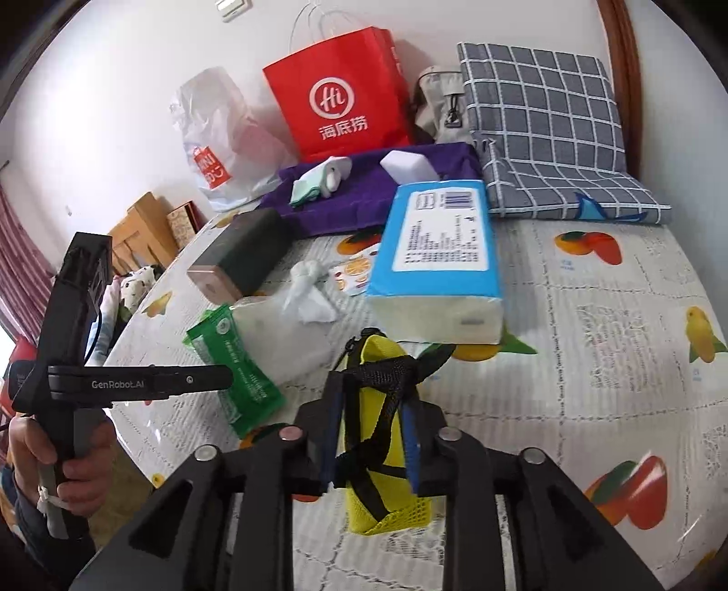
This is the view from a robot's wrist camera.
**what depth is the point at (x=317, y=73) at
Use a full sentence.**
The point at (x=317, y=73) lies at roughly 36.0 cm from the camera.

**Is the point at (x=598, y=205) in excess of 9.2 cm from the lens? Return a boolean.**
True

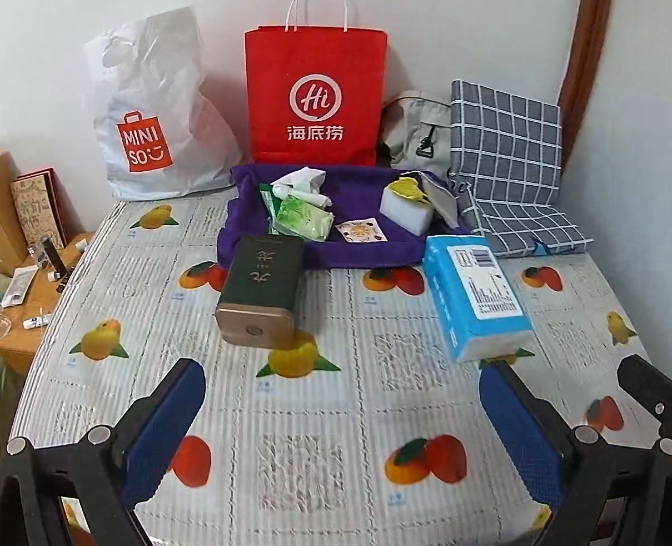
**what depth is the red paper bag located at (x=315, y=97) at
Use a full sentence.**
The red paper bag located at (x=315, y=97) lies at roughly 51.1 cm from the camera.

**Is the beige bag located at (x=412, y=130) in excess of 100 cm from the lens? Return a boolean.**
False

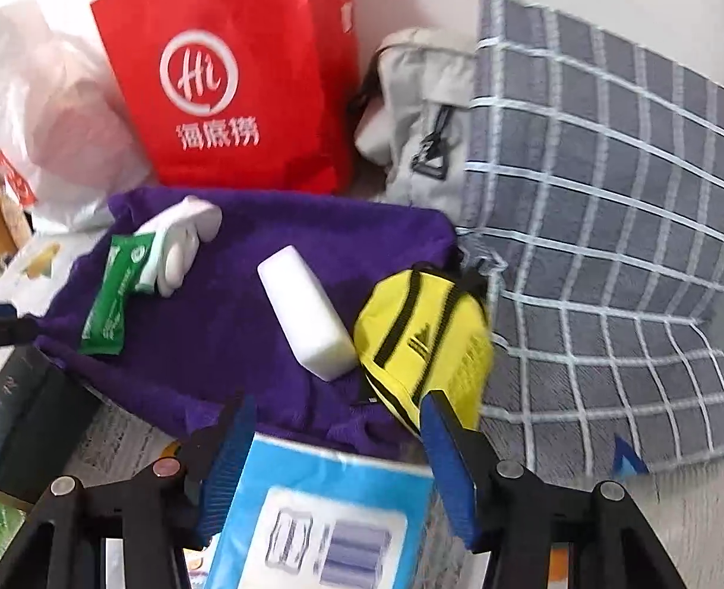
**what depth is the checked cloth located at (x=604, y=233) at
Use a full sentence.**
The checked cloth located at (x=604, y=233) lies at roughly 21.7 cm from the camera.

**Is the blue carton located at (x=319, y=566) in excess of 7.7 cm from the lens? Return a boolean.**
True

